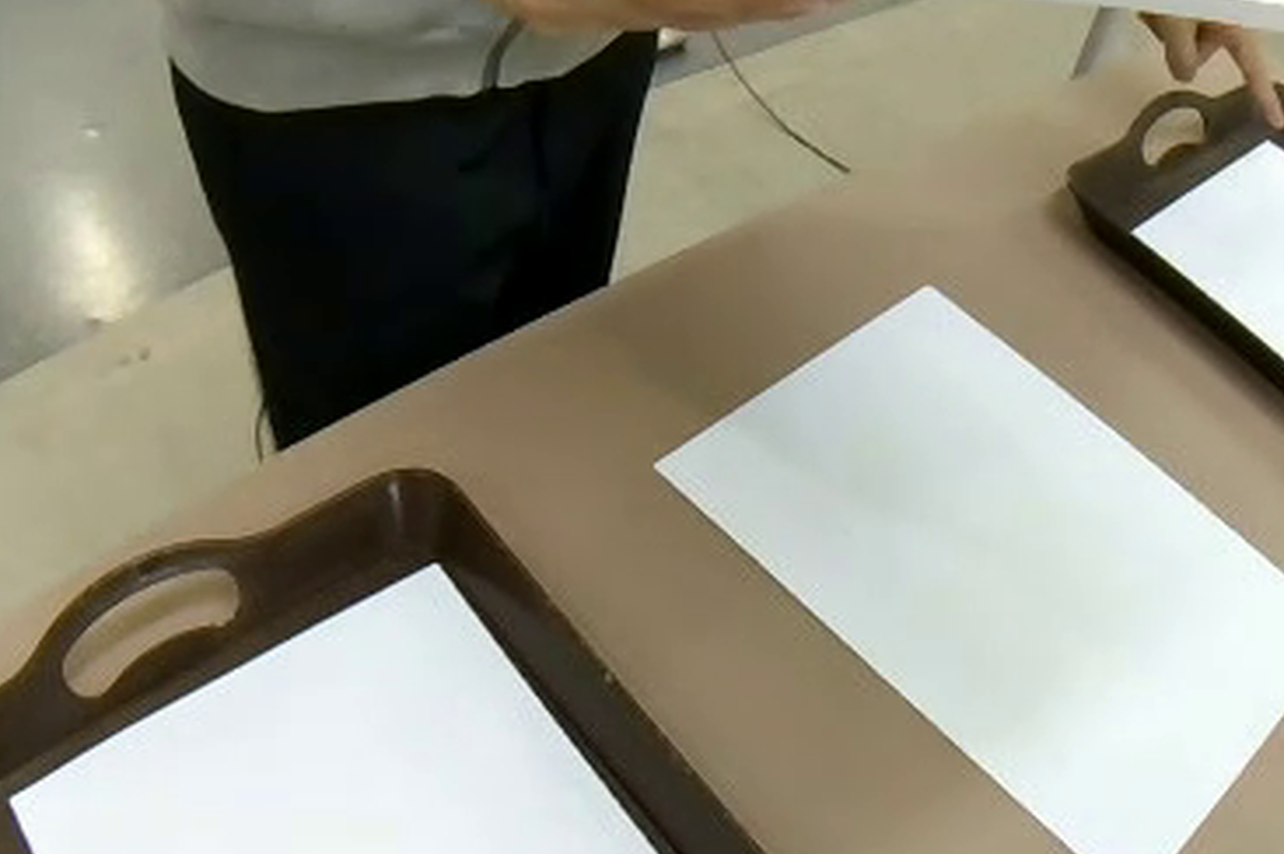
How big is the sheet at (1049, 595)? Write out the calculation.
True span ≈ 29.5 cm
Edge pixels: (802, 368), (1241, 770)
Apparent span = √((1241 - 802)² + (770 - 368)²) = 595 px
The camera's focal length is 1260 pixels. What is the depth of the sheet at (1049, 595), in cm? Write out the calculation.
Distance from the camera = focal length × true span / apparent span = 1260 × 29.5 / 595 = 62.5 cm
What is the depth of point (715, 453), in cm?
60.1
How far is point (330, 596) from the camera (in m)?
0.516
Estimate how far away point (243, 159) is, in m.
0.648
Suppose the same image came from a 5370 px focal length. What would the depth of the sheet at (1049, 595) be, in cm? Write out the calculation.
Distance from the camera = focal length × true span / apparent span = 5370 × 29.5 / 595 = 266.2 cm
